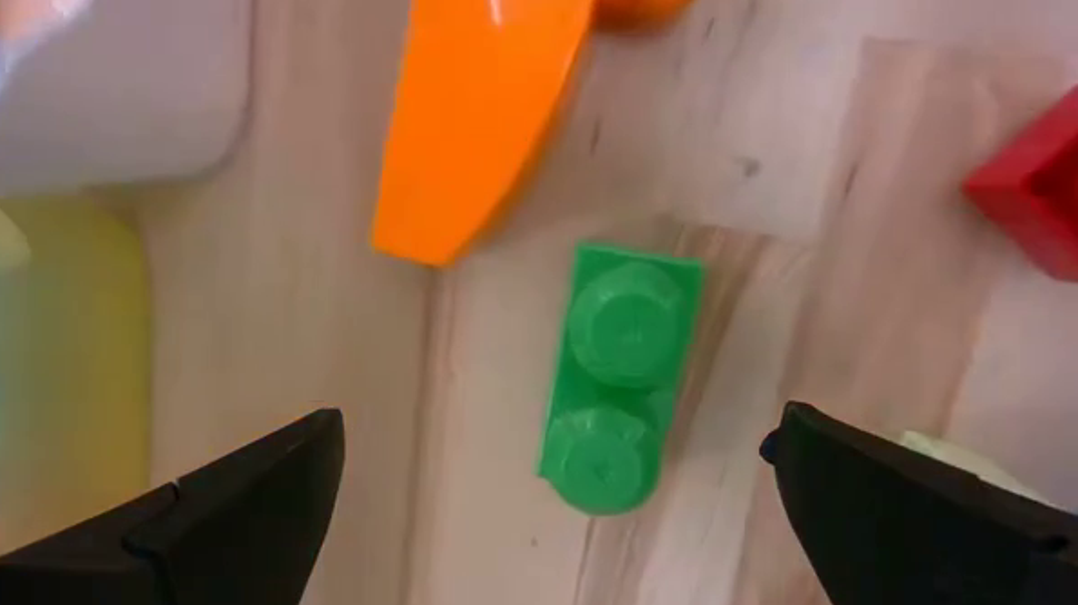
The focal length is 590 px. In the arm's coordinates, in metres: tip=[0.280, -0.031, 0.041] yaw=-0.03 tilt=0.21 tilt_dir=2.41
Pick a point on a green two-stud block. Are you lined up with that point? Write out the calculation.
Green two-stud block: at (618, 379)
Where the gripper would land: (567, 384)
Offset right in the picture: about 0.011 m
Offset up in the picture: about 0.004 m
Picture right, in the arm's axes = (cos(yaw), sin(yaw)) = (cos(-0.03), sin(-0.03)) = (1.000, -0.030)
Picture up, in the arm's axes = (-sin(yaw), cos(yaw)) = (0.030, 1.000)
Move = offset right * picture right + offset up * picture up = 0.011 * (1.000, -0.030) + 0.004 * (0.030, 1.000) = (0.011, 0.004) m
Target = tip + move = (0.280, -0.031) + (0.011, 0.004) = (0.291, -0.027) m
Length of the move = sqrt(0.011^2 + 0.004^2) = 0.012 m
Lined up (within 0.02 m)? 0.012 < 0.02, so yes
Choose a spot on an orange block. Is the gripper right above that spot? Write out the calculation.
Orange block: at (461, 122)
Where the gripper would land: (567, 384)
Offset right in the picture: about -0.025 m
Offset up in the picture: about 0.058 m
Picture right, in the arm's axes = (cos(yaw), sin(yaw)) = (cos(-0.03), sin(-0.03)) = (1.000, -0.030)
Picture up, in the arm's axes = (-sin(yaw), cos(yaw)) = (0.030, 1.000)
Move = offset right * picture right + offset up * picture up = -0.025 * (1.000, -0.030) + 0.058 * (0.030, 1.000) = (-0.023, 0.059) m
Target = tip + move = (0.280, -0.031) + (-0.023, 0.059) = (0.257, 0.028) m
Length of the move = sqrt((-0.023)^2 + 0.059^2) = 0.063 m
Lined up (within 0.02 m)? 0.063 >= 0.02, so no
